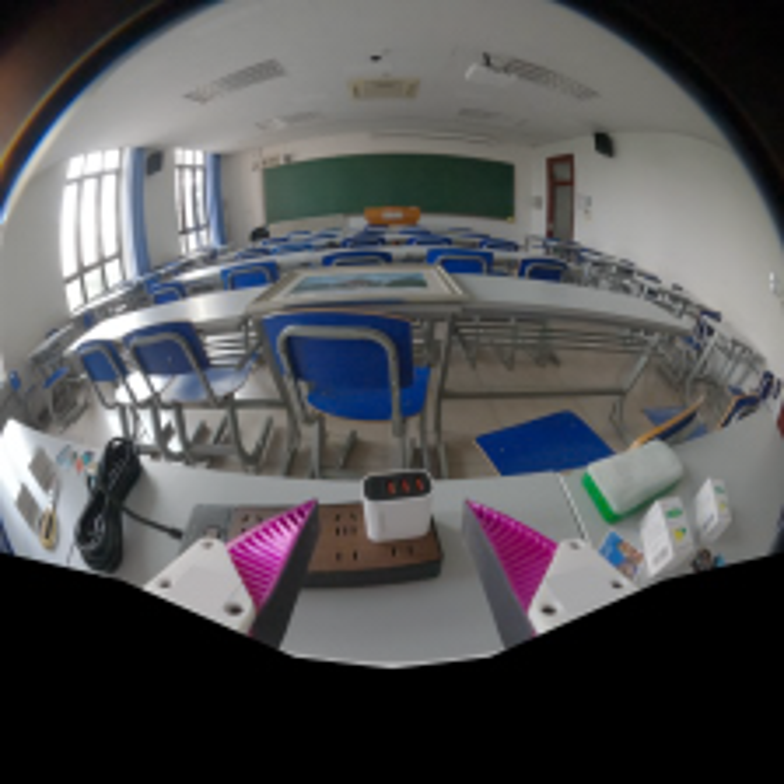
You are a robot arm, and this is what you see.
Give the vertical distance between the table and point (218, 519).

Approx. 3.3 cm

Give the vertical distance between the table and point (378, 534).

Approx. 4.2 cm

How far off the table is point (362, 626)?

Approx. 0.0 cm

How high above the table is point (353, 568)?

Approx. 3.2 cm

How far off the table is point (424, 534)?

Approx. 3.2 cm

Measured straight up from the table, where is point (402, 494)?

Approx. 8.2 cm

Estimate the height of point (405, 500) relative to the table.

Approx. 8.0 cm

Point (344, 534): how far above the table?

Approx. 3.2 cm

